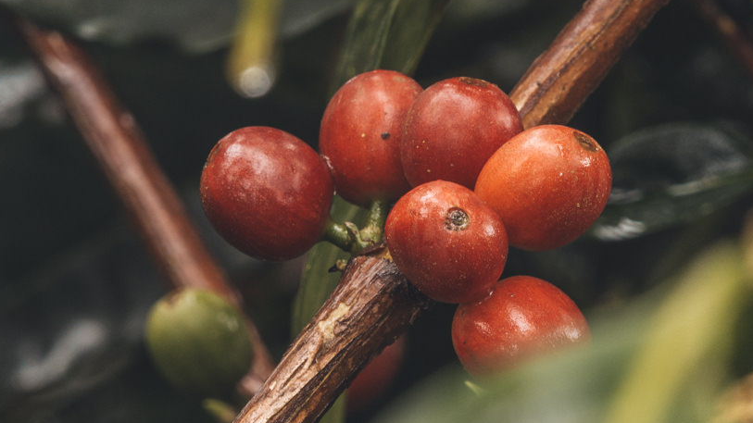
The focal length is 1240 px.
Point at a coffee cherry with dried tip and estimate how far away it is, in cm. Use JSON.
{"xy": [546, 185], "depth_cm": 12.7}
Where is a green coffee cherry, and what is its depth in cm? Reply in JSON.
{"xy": [199, 342], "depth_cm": 16.9}
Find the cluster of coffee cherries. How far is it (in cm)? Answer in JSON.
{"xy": [427, 198], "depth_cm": 12.4}
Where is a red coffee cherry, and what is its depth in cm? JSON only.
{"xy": [368, 135], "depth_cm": 13.9}
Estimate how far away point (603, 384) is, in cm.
9.4
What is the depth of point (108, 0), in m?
0.213
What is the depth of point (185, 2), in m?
0.220
